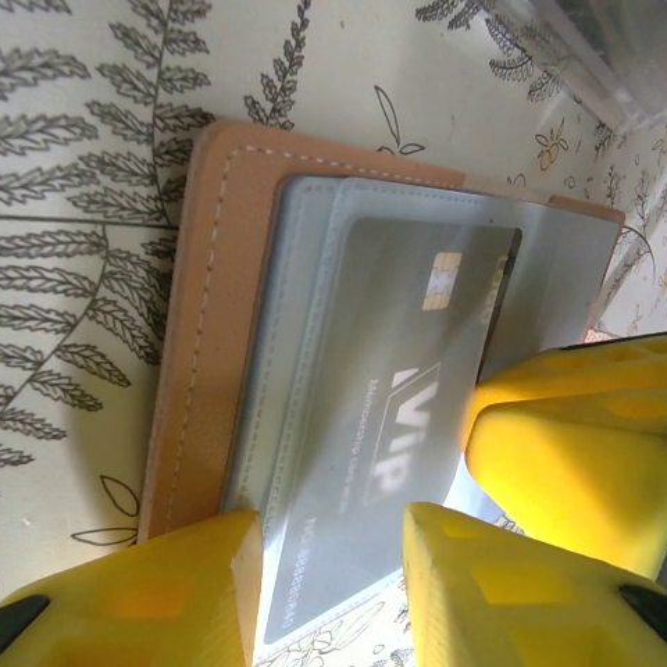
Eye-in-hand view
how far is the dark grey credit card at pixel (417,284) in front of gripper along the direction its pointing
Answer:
about 23 mm
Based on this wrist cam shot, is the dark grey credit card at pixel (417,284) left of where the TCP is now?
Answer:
no
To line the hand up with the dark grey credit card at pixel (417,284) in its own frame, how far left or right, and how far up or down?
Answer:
right by 15 mm, up by 37 mm
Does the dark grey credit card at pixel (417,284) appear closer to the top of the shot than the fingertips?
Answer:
yes
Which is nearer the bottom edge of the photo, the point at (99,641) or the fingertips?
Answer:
the point at (99,641)
